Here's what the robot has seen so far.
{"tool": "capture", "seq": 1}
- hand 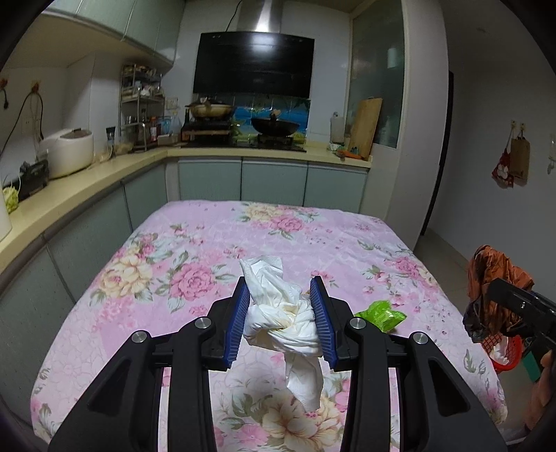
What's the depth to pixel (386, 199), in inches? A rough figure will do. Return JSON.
{"answer_in": 40}
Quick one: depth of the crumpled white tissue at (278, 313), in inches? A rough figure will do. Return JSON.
{"answer_in": 4}
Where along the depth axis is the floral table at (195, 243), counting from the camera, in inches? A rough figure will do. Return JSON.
{"answer_in": 16}
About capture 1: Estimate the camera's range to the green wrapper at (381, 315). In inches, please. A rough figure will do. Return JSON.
{"answer_in": 10}
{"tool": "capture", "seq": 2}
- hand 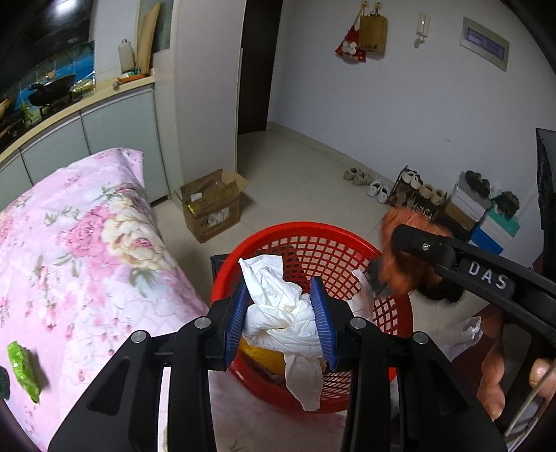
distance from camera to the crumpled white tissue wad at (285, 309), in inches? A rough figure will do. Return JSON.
{"answer_in": 4}
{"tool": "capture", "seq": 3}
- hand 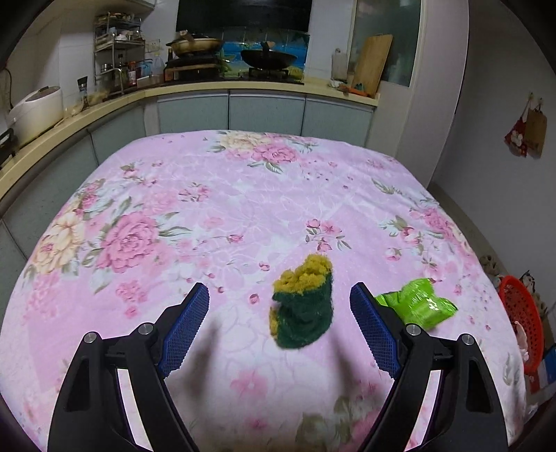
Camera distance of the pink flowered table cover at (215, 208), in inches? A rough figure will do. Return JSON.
{"answer_in": 9}
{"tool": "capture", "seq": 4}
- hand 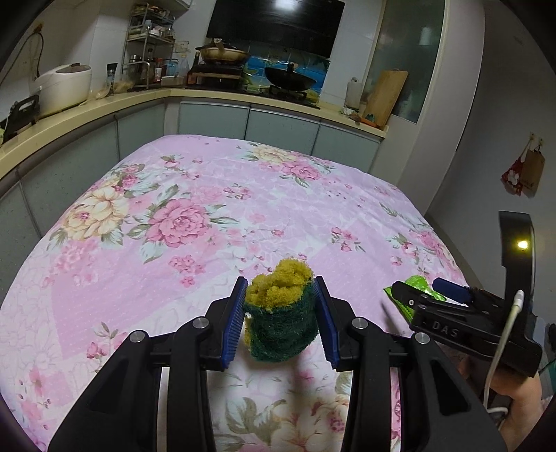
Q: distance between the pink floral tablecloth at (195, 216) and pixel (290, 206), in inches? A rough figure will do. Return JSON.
{"answer_in": 5}
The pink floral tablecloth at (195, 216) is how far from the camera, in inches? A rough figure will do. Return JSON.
{"answer_in": 10}
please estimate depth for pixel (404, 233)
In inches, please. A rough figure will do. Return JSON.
{"answer_in": 13}
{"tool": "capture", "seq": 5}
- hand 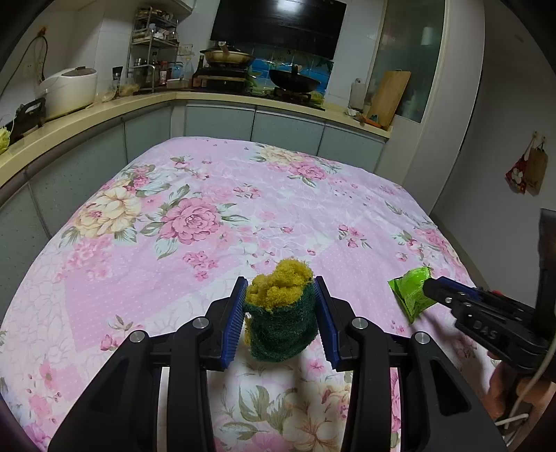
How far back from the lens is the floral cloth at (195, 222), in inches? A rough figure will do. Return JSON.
{"answer_in": 9}
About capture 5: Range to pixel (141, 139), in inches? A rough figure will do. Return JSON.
{"answer_in": 27}
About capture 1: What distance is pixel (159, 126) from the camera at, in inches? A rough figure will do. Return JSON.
{"answer_in": 48}
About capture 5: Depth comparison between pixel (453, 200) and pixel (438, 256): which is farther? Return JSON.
{"answer": "pixel (453, 200)"}
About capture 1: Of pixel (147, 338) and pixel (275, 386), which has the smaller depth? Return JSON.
{"answer": "pixel (147, 338)"}
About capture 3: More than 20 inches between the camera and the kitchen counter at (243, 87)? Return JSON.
{"answer": true}
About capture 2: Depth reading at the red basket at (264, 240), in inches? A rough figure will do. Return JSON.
{"answer_in": 9}
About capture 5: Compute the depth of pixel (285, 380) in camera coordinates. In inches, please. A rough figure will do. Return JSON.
{"answer_in": 5}
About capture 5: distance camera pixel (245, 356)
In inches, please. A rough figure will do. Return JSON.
{"answer_in": 5}
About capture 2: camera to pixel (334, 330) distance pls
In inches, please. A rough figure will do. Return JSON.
{"answer_in": 3}
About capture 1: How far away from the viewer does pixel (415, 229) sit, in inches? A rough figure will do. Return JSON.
{"answer_in": 43}
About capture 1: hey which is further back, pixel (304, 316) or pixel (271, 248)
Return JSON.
{"answer": "pixel (271, 248)"}
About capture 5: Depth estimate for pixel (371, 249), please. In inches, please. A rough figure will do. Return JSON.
{"answer_in": 11}
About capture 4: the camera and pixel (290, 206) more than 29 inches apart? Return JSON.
{"answer": false}
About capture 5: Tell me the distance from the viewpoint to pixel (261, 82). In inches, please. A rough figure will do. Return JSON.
{"answer_in": 50}
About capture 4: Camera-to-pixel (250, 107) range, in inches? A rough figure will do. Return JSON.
{"answer_in": 36}
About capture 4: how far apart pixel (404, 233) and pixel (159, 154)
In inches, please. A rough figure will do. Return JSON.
{"answer_in": 18}
